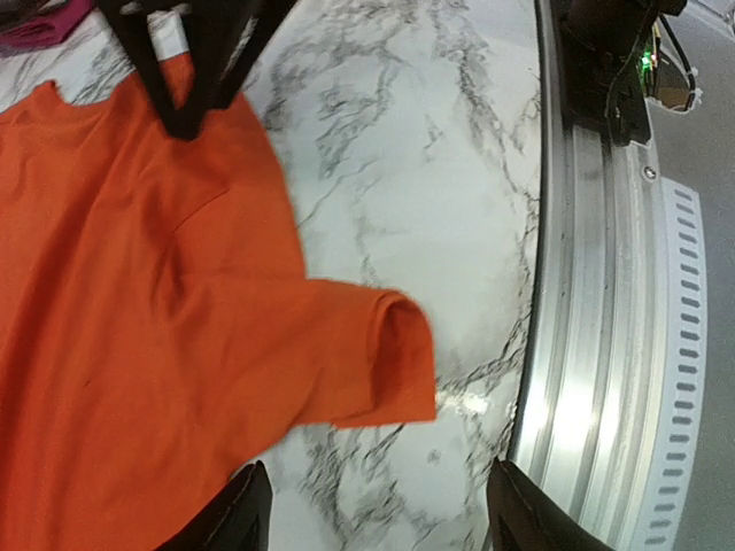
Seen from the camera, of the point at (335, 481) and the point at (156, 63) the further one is the point at (335, 481).
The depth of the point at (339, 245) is 0.194 m.
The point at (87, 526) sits 0.153 m from the camera.
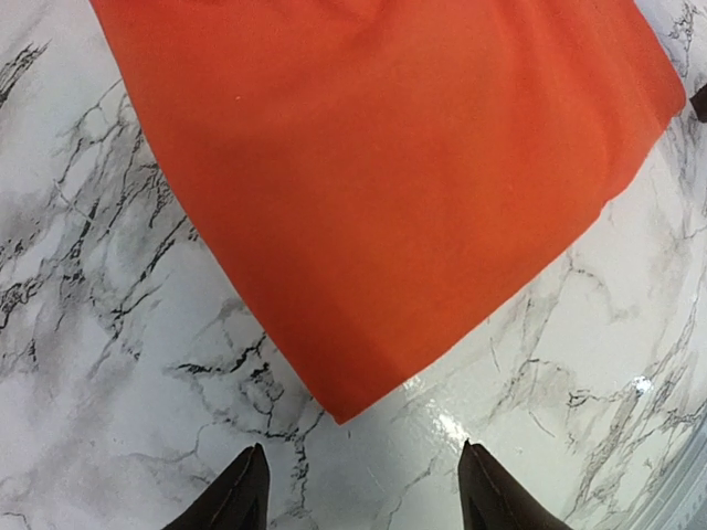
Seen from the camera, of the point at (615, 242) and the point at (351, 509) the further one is the point at (615, 242).
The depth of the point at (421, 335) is 0.119 m.
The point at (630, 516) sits 0.157 m from the camera.
